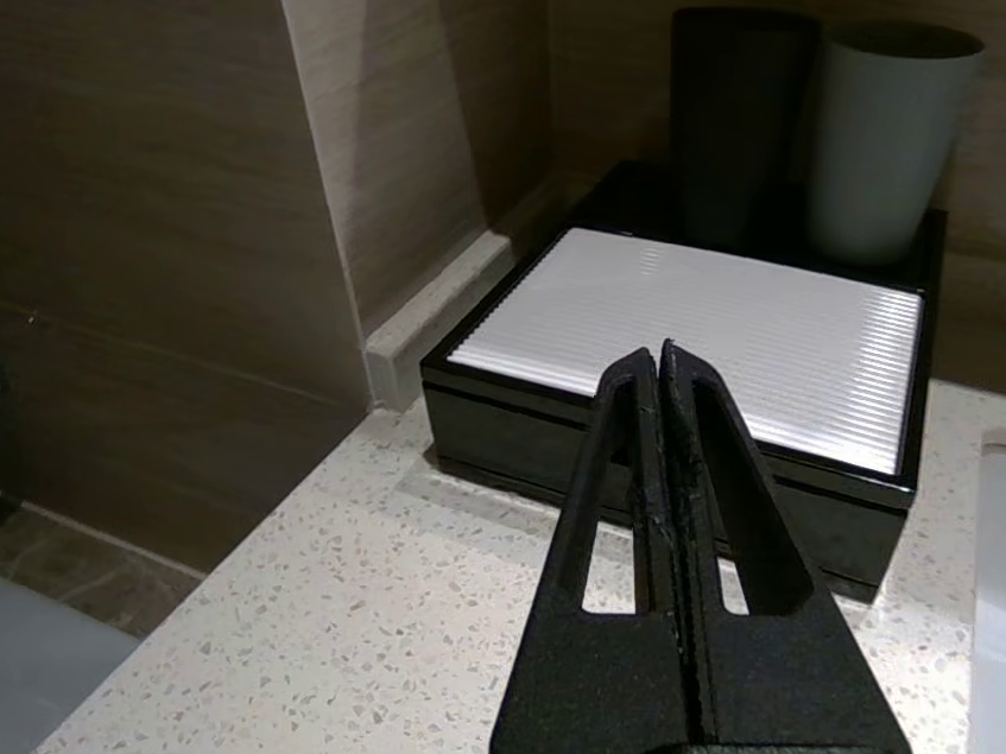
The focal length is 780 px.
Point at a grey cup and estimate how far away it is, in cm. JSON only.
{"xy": [903, 64], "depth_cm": 36.0}
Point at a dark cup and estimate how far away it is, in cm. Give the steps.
Pixel: (744, 50)
Endpoints: (670, 127), (796, 129)
Span in pixels = √((796 − 670)² + (129 − 127)²) = 126 px
True span ≈ 6.8 cm
Depth = focal length × true span / span in pixels = 780 × 6.8 / 126 = 42.1 cm
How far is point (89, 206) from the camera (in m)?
0.424
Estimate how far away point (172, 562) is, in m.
0.688
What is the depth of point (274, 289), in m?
0.403
